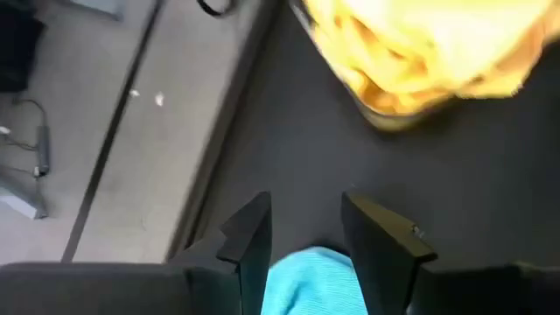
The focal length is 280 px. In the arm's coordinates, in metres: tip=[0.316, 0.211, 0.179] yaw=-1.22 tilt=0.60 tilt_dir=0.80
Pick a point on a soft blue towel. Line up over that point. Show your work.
Soft blue towel: pixel (311, 283)
Going straight down, the gripper lands at: (345, 211)
Offset right in the image ≈ -0.033 m
Offset up in the image ≈ -0.067 m
Image right, in the arm's axes = (cos(yaw), sin(yaw)) = (cos(-1.22), sin(-1.22)) = (0.344, -0.939)
Image up, in the arm's axes = (-sin(yaw), cos(yaw)) = (0.939, 0.344)
Move = offset right · image right + offset up · image up = -0.033 · (0.344, -0.939) + (-0.067) · (0.939, 0.344) = (-0.074, 0.008) m
New position = tip + move = (0.316, 0.211) + (-0.074, 0.008) = (0.242, 0.219) m
Length of the move = √((-0.074)² + 0.008²) = 0.074 m
Lined up before the move (within 0.02 m)? 0.074 ≥ 0.02, so no
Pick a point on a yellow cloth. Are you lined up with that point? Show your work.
Yellow cloth: pixel (415, 52)
Going straight down, the gripper lands at: (345, 211)
Offset right in the image ≈ 0.058 m
Offset up in the image ≈ 0.106 m
Image right, in the arm's axes = (cos(yaw), sin(yaw)) = (cos(-1.22), sin(-1.22)) = (0.344, -0.939)
Image up, in the arm's axes = (-sin(yaw), cos(yaw)) = (0.939, 0.344)
Move = offset right · image right + offset up · image up = 0.058 · (0.344, -0.939) + 0.106 · (0.939, 0.344) = (0.119, -0.018) m
New position = tip + move = (0.316, 0.211) + (0.119, -0.018) = (0.435, 0.193) m
Length of the move = √(0.119² + (-0.018)²) = 0.120 m
Lined up (within 0.02 m)? 0.120 ≥ 0.02, so no
